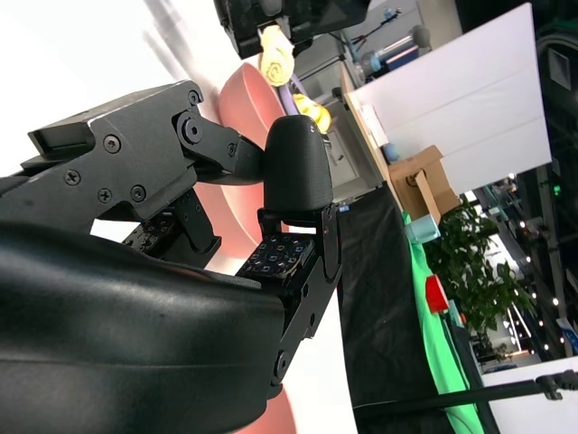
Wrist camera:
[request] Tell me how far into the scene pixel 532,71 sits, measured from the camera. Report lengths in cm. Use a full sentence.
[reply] The range from the camera to pixel 532,71 is 197.0 cm.
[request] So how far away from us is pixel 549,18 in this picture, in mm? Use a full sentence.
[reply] Relative to the camera, pixel 549,18 sits at a depth of 3486 mm.
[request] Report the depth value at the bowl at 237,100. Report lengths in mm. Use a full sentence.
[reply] The range from the camera to the bowl at 237,100 is 394 mm.
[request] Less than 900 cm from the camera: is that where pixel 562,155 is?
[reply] Yes
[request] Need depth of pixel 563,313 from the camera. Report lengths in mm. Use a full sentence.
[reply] The distance between the lens and pixel 563,313 is 3969 mm.
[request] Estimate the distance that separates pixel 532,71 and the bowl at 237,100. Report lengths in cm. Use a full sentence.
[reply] A straight line from pixel 532,71 to the bowl at 237,100 would be 222.5 cm long.
